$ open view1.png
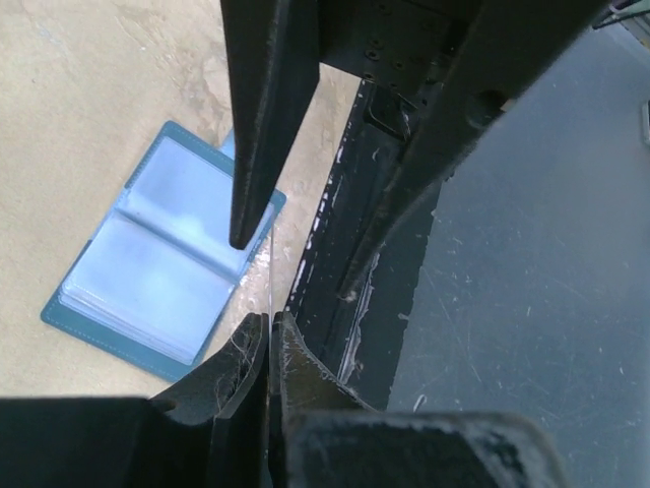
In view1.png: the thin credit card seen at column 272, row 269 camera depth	34 centimeters
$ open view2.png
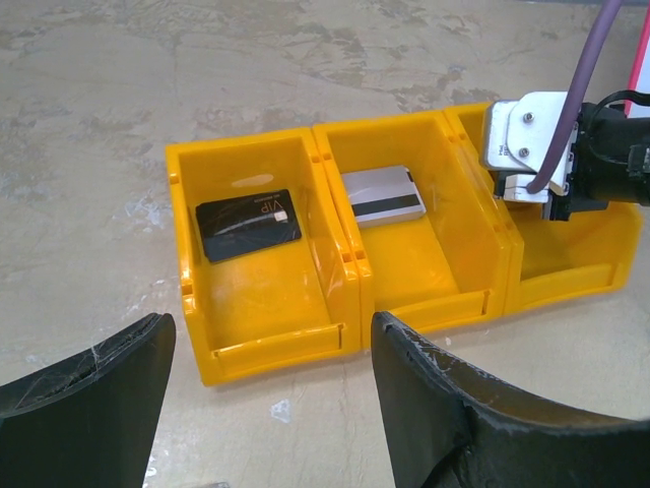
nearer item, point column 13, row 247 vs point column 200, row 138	point column 13, row 247
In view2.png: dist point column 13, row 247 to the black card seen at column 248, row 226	20 centimeters
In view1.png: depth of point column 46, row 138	28 centimeters
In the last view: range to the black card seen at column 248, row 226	39 centimeters
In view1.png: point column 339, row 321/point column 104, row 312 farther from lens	point column 339, row 321
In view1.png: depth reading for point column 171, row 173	30 centimeters
